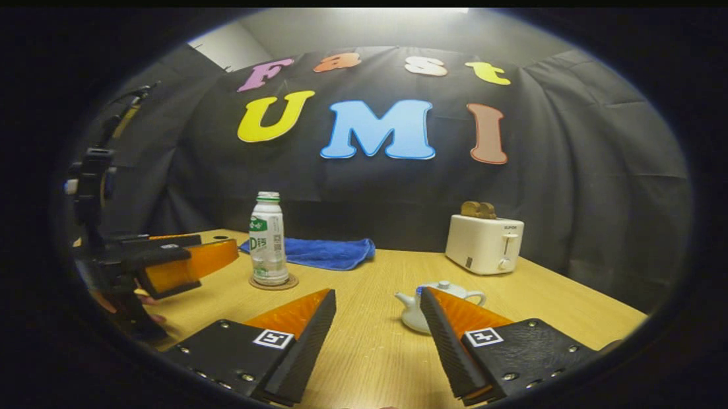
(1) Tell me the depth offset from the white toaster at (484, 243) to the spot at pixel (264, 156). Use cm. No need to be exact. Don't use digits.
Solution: Thirty-four centimetres
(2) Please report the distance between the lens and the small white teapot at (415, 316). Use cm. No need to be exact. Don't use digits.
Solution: Twenty-two centimetres
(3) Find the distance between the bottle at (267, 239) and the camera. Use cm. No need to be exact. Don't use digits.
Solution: Thirty-three centimetres
